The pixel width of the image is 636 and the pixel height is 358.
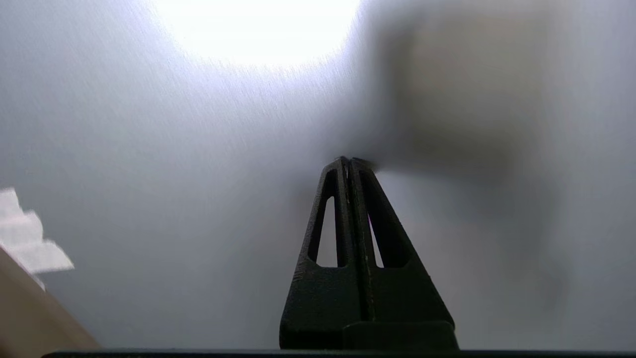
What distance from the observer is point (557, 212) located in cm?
18.3

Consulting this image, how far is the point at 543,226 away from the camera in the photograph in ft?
0.619

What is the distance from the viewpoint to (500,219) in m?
0.189

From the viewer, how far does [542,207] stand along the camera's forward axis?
182 millimetres

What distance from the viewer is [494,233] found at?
0.623 ft
